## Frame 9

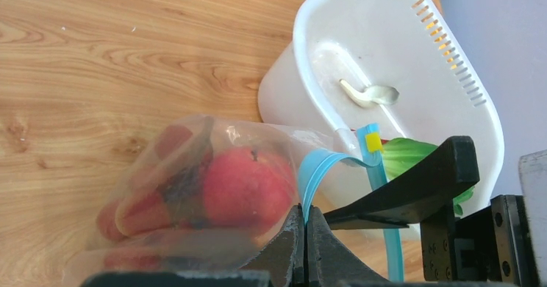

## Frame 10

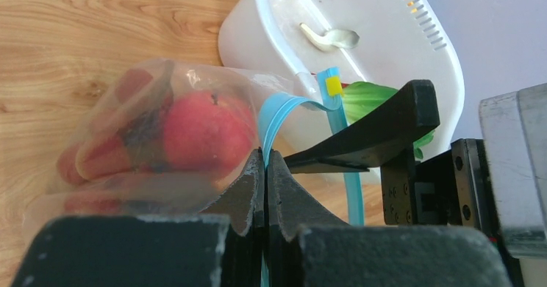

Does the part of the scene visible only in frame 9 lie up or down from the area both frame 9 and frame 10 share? up
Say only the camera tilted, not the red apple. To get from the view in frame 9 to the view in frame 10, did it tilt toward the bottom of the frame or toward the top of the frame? toward the bottom of the frame
